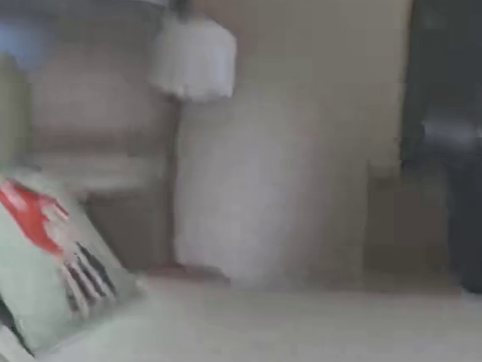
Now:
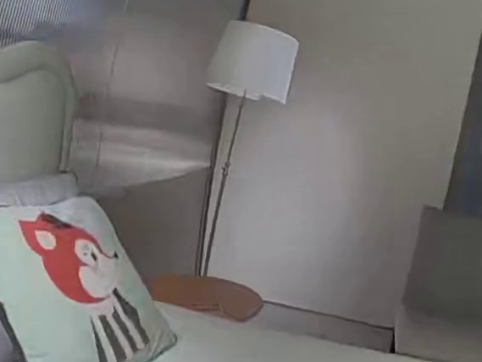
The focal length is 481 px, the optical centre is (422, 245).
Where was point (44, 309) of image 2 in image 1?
[16, 257]
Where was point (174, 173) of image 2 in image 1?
[134, 180]
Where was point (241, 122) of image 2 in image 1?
[192, 126]
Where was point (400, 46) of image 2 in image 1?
[332, 32]
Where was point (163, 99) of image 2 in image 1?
[115, 106]
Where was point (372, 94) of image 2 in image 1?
[312, 81]
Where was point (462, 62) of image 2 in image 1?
[393, 39]
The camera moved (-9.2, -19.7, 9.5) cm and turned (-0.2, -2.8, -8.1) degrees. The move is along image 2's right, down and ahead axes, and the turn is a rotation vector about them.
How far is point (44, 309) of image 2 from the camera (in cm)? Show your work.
Match in image 1: (16, 257)
Lens distortion: too large to triangulate
Estimated depth: about 66.7 cm
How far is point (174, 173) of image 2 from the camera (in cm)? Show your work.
Match in image 1: (134, 180)
Lens distortion: too large to triangulate
Estimated depth: about 212.5 cm
